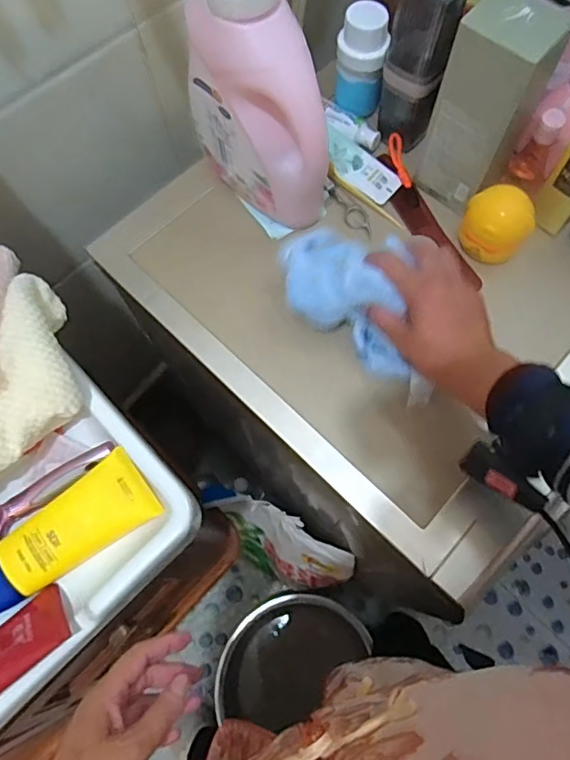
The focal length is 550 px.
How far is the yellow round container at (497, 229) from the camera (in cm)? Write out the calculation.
Edge pixels: (498, 184), (497, 264)
Actual span ≈ 8.6 cm
Span in the image = √((498 − 497)² + (264 − 184)²) = 80 px
Distance from the camera = focal length × actual span / span in the image = 550 × 8.6 / 80 = 59.1 cm
